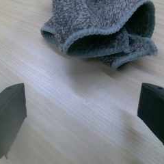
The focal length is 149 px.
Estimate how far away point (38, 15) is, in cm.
19.6
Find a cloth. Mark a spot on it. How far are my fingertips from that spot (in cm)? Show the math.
Where the fingertips would meet: pixel (80, 93), depth: about 11.2 cm
Cloth: pixel (102, 31), depth: about 10.2 cm
Forward = object depth - fingertip depth = 10.2 - 11.2 = -1.0 cm
Right of the fingertips: about 1.4 cm
Down from the fingertips: about -4.4 cm
Total distance = sqrt(forward^2 + right^2 + down^2) = sqrt((-1.0)^2 + 1.4^2 + (-4.4)^2) = 4.7 cm
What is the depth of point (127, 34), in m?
0.12
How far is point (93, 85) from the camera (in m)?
0.14
